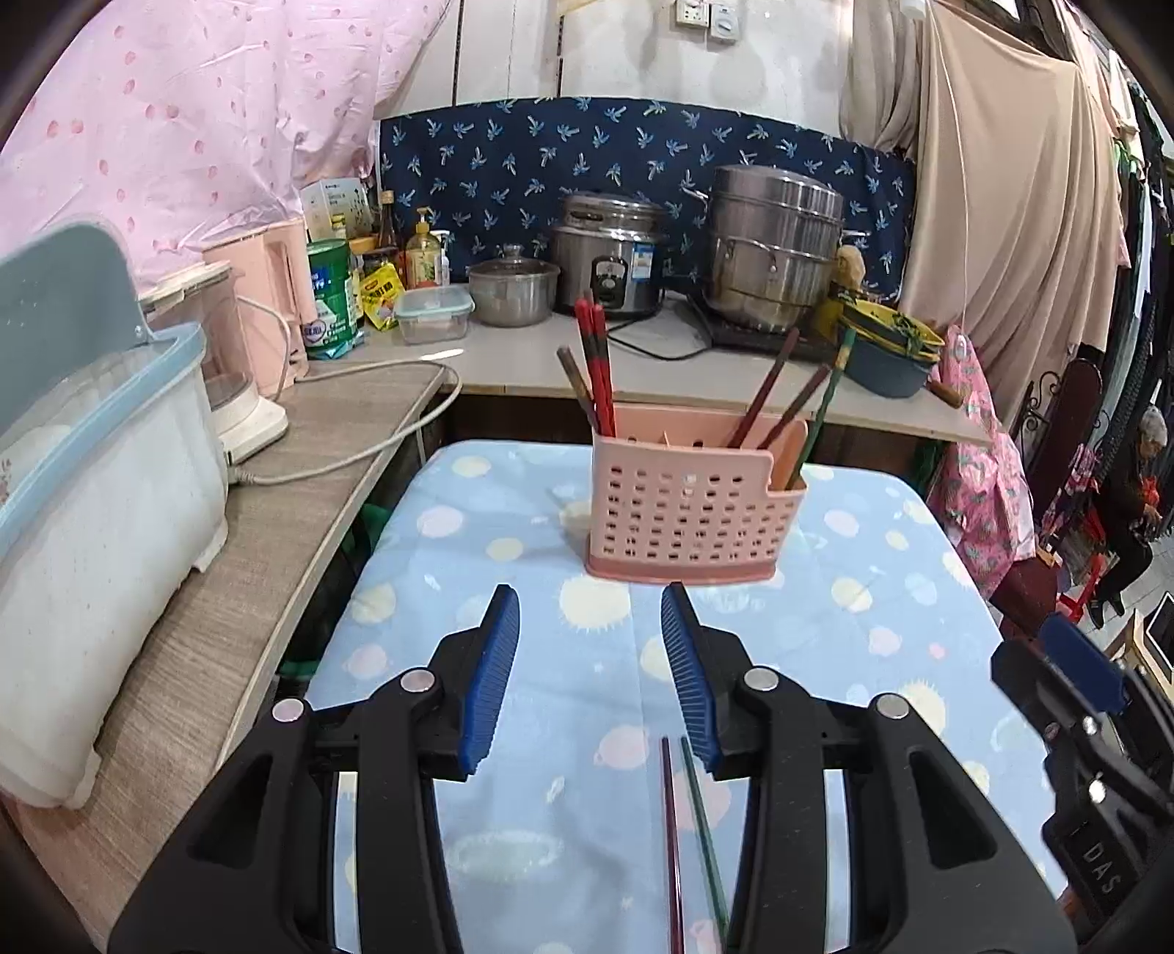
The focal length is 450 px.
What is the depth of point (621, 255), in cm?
80.1
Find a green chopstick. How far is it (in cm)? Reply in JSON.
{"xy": [690, 773], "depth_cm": 25.6}
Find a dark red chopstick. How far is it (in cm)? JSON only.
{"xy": [776, 369], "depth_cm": 34.7}
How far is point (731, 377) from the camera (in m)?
0.71
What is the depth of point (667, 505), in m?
0.35
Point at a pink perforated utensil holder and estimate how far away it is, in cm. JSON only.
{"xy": [687, 508], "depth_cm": 35.4}
